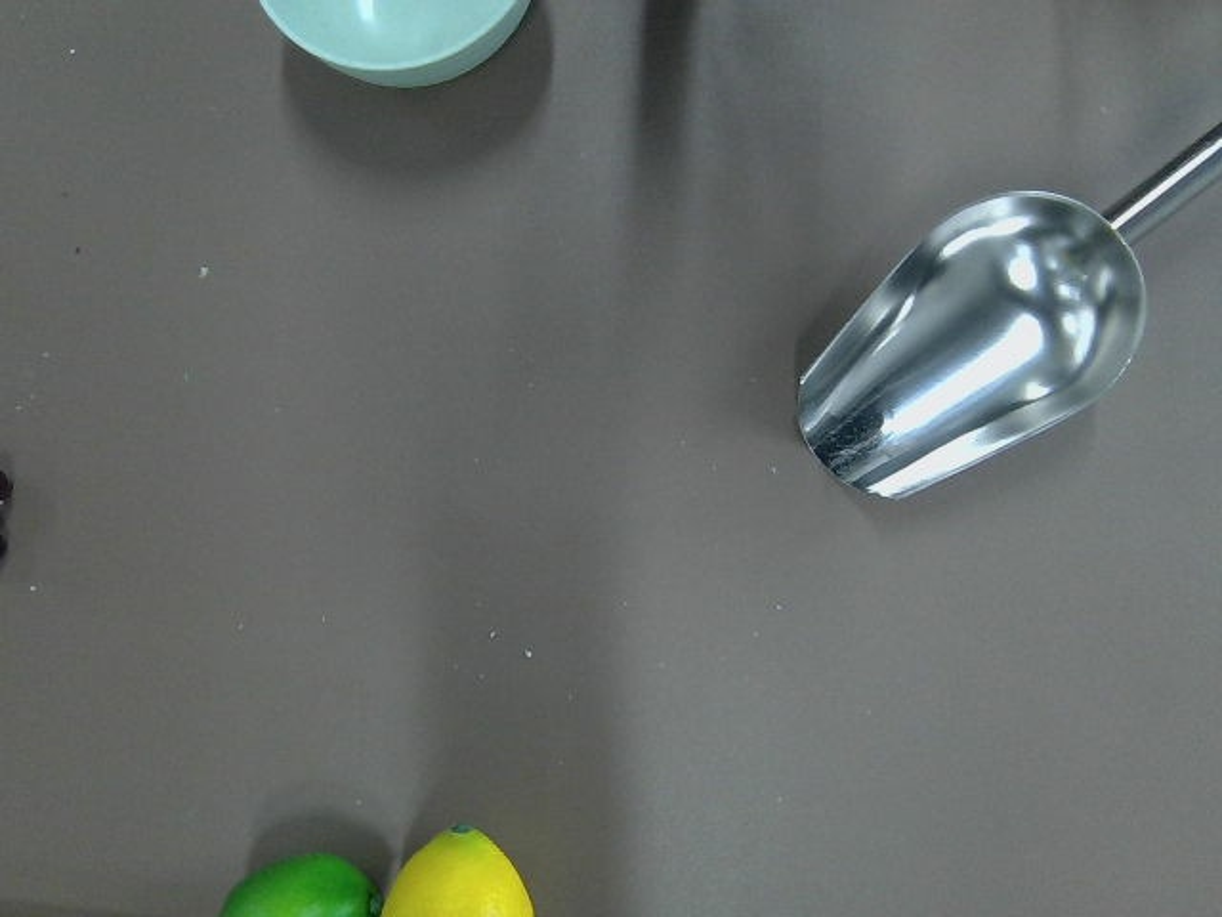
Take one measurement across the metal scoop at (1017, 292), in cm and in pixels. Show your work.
Real span ≈ 9.7 cm
Endpoints: (973, 204), (1076, 409)
Span in pixels = √((1076 − 973)² + (409 − 204)²) = 229 px
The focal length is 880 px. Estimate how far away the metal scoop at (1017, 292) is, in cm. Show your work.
Distance from the camera = focal length × real span / span in pixels = 880 × 9.7 / 229 = 37.3 cm
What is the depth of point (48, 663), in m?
0.432
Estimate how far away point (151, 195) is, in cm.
44.1
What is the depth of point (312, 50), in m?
0.383
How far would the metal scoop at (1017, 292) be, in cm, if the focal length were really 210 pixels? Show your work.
Distance from the camera = focal length × real span / span in pixels = 210 × 9.7 / 229 = 8.9 cm
